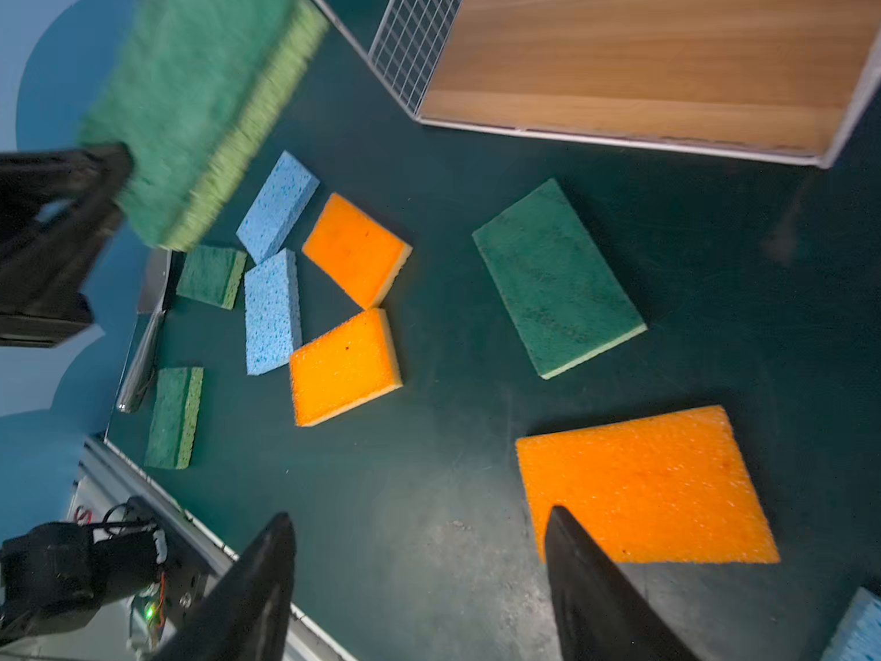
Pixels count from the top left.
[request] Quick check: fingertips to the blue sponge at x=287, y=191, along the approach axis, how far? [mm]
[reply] approx. 419 millimetres
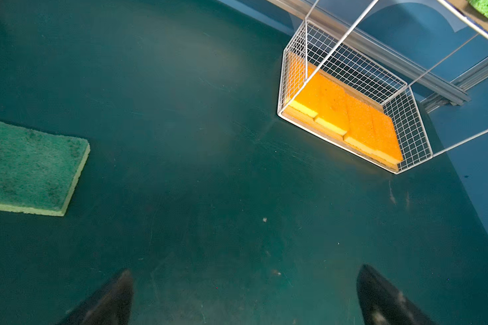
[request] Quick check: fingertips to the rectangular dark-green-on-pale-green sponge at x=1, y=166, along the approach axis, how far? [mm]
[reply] approx. 98 millimetres
